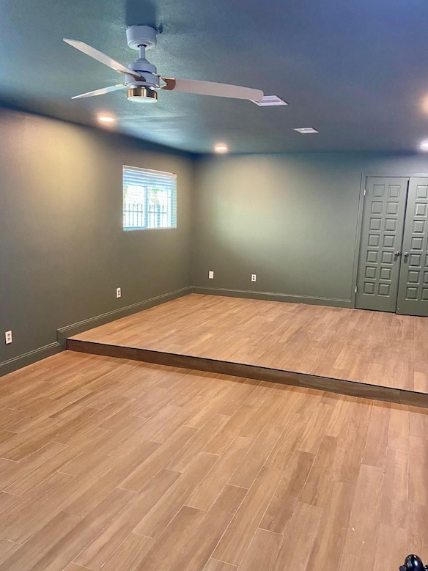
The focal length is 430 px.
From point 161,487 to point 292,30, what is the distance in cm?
251

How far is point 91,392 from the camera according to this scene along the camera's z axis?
3757mm

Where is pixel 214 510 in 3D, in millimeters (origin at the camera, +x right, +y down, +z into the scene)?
(2, 1185, 2287)

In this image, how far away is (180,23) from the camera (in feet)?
6.77

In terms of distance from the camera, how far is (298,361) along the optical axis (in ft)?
14.0

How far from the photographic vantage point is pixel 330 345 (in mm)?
4841

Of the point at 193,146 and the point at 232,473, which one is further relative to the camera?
the point at 193,146

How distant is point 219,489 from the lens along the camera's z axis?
2.46 metres

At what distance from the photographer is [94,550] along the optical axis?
200cm

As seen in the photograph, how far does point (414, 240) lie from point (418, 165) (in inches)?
43.1

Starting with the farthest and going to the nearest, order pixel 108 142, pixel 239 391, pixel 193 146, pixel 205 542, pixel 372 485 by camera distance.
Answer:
pixel 193 146
pixel 108 142
pixel 239 391
pixel 372 485
pixel 205 542

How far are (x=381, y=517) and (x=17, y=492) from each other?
196 centimetres

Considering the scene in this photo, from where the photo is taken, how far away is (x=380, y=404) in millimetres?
3636

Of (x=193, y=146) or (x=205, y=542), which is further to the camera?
(x=193, y=146)

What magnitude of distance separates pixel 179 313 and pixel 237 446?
3.46 m

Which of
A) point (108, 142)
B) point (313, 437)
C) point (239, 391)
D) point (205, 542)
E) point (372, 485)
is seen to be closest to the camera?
point (205, 542)

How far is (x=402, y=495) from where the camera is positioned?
2437 mm

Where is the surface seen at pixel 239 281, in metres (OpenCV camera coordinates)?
(0.44, -0.08, 7.47)

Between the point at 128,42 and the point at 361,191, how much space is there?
5.14m

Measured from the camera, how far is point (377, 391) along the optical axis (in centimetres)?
372

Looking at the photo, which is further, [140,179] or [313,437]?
[140,179]

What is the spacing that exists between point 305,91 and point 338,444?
255 centimetres

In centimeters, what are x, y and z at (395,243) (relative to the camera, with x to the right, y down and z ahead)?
(275, -63, 654)
